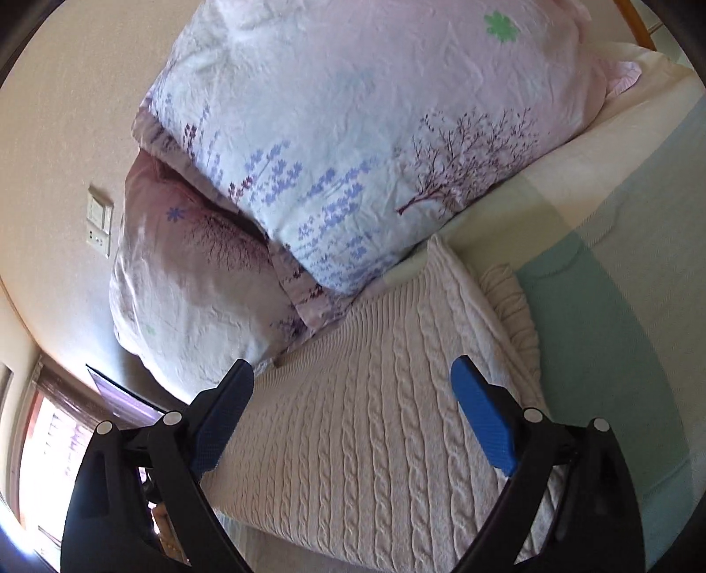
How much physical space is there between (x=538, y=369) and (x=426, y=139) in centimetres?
17.1

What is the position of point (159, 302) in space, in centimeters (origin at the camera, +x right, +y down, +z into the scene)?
(-25.8, 2.1, 30.6)

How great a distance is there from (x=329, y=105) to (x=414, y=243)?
0.470 ft

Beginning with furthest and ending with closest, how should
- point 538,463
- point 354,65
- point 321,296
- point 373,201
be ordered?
point 321,296 → point 373,201 → point 354,65 → point 538,463

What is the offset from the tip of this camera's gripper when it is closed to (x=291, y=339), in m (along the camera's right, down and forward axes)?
(-0.076, 0.034, 0.226)

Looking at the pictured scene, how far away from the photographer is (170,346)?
348 mm

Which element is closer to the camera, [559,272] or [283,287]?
[559,272]

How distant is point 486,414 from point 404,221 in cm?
18.2

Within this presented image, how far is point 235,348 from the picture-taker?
347 millimetres

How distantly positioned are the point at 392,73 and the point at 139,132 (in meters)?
0.30

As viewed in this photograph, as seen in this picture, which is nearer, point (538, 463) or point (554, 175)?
point (538, 463)

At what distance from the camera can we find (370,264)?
0.869 ft

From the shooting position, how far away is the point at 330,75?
152mm

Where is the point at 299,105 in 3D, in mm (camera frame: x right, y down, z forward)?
(-37, -140, 172)

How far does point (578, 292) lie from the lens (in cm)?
11.8

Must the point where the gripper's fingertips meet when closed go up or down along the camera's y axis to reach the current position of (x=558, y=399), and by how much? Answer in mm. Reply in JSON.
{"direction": "down", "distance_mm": 25}

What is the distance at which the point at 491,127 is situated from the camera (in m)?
0.15

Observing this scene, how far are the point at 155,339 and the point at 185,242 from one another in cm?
18.4

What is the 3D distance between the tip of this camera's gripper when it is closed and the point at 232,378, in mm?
58

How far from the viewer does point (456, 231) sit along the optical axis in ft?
0.72

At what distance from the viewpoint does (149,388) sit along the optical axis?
677 mm

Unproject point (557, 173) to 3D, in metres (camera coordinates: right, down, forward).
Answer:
(0.161, -0.087, 0.147)

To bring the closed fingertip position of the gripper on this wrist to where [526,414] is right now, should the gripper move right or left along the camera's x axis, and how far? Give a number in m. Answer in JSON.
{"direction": "right", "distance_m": 0.057}

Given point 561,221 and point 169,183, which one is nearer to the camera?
point 561,221

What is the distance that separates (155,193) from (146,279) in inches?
4.52

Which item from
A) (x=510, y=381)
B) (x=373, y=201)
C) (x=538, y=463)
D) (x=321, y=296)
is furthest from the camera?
(x=321, y=296)

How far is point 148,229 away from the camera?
0.25 m
